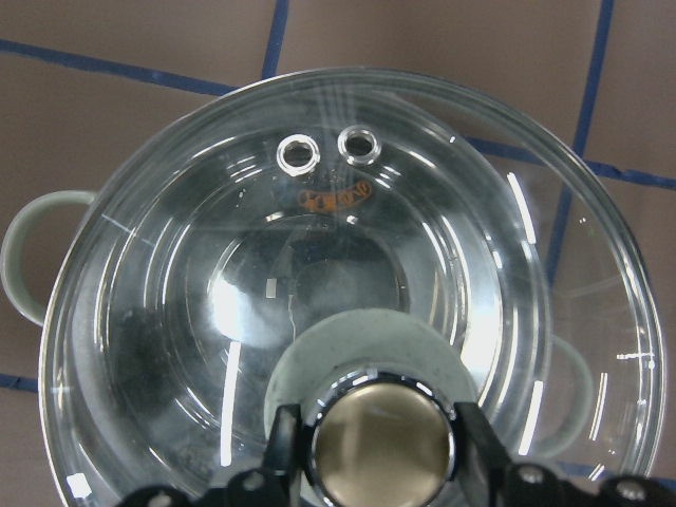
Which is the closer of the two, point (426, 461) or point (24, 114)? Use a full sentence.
In the comparison between point (426, 461) and point (24, 114), the closer to the camera is point (426, 461).
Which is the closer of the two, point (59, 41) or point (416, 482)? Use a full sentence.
In the comparison between point (59, 41) and point (416, 482), the closer to the camera is point (416, 482).
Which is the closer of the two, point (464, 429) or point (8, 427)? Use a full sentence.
In the comparison between point (464, 429) and point (8, 427), the closer to the camera is point (464, 429).
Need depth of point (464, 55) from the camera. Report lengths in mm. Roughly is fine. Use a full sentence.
Point (464, 55) lies at roughly 367 mm from the camera.
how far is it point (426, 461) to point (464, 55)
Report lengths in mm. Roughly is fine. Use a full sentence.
The segment joining point (426, 461) and point (464, 55) has a length of 318 mm.
